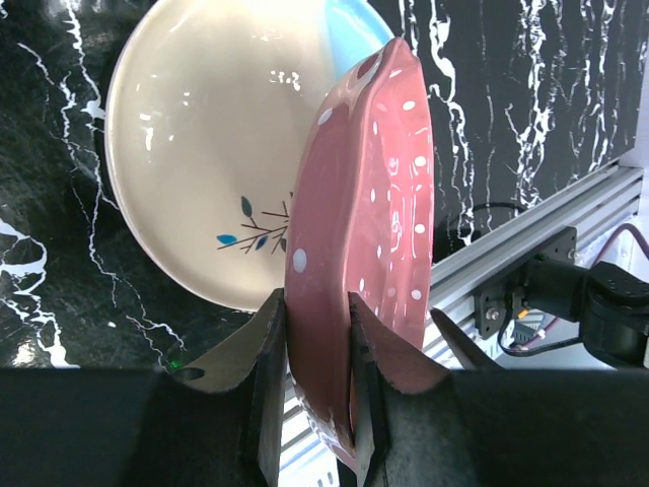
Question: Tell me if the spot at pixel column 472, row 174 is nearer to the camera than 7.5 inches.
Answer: No.

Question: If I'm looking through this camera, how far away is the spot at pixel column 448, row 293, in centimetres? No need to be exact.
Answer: 41 centimetres from the camera.

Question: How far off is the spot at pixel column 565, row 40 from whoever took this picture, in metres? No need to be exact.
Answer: Maybe 0.41 metres.

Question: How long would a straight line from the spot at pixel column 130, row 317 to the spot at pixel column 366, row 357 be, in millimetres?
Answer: Close to 198 millimetres.

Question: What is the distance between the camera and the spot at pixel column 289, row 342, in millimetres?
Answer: That's 105 millimetres.

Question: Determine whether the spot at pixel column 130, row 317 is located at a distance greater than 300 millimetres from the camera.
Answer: No.

